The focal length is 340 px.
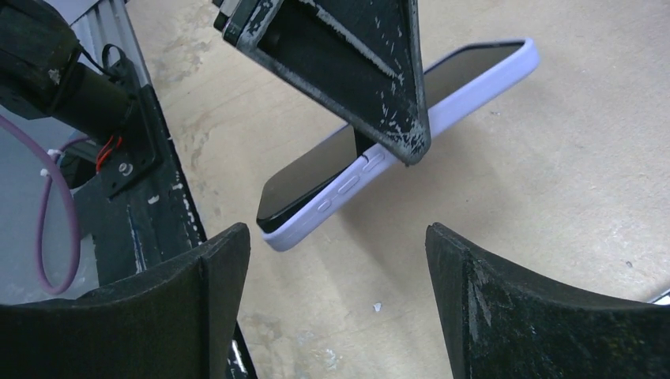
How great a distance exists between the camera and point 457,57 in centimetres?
18.7

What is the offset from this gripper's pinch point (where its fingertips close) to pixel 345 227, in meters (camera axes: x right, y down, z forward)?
(0.005, 0.008, 0.097)

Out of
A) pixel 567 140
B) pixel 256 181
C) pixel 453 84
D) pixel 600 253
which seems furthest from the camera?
pixel 256 181

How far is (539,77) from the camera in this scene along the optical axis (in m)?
0.232

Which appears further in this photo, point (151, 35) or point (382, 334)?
point (151, 35)

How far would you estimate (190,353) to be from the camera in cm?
9.0

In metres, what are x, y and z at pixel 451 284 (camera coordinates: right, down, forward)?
(0.037, 0.030, 0.116)

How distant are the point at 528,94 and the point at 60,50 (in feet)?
1.258

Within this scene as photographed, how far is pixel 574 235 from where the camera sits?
191 mm

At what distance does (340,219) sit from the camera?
0.251 meters

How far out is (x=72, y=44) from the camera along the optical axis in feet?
1.021

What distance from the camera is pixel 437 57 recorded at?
268mm

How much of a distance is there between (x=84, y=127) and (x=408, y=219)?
0.345 metres

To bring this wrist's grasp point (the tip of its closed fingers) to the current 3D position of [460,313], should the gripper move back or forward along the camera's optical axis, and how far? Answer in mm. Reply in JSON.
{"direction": "back", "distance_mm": 42}

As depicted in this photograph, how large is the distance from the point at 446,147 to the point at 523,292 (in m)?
0.178

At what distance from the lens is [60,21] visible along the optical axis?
29.8 cm

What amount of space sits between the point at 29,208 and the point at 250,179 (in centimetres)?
30.6

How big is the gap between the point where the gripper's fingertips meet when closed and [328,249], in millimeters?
99

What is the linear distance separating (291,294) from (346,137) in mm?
126

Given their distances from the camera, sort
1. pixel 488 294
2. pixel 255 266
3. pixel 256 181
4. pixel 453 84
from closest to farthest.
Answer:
pixel 488 294
pixel 453 84
pixel 255 266
pixel 256 181

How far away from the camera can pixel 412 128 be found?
13.5 centimetres

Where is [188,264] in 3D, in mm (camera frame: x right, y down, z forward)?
(-43, 19, 95)

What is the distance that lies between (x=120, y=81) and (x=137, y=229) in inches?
8.21

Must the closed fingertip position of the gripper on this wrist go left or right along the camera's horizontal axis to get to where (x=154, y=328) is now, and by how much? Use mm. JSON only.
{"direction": "left", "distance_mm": 38}

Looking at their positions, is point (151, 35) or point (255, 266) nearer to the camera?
point (255, 266)

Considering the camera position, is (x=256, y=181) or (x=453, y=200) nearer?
(x=453, y=200)

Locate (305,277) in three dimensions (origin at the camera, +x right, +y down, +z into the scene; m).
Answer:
(-0.026, 0.059, 0.245)
